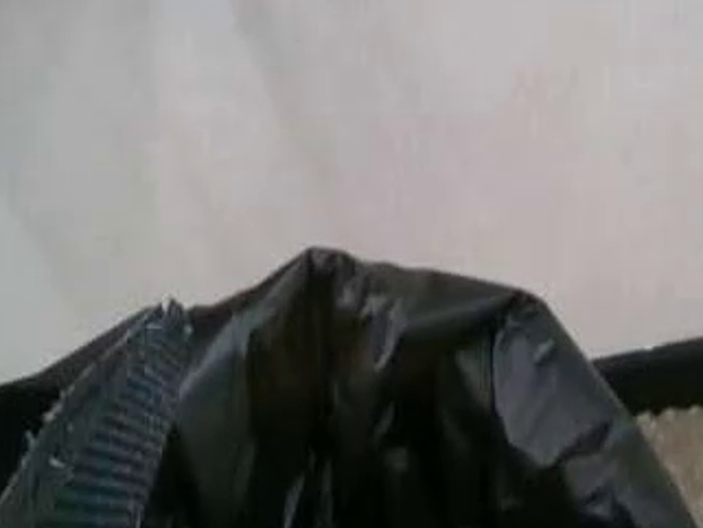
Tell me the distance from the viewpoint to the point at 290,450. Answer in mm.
About 267 millimetres from the camera.
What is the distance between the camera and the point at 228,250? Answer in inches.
Its depth is about 19.4 inches.
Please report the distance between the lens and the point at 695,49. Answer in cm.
Around 39.2 centimetres.
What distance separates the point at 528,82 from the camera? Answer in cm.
Approximately 41.1 centimetres.
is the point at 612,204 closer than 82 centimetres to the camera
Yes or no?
Yes
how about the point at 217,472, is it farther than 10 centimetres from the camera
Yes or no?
Yes
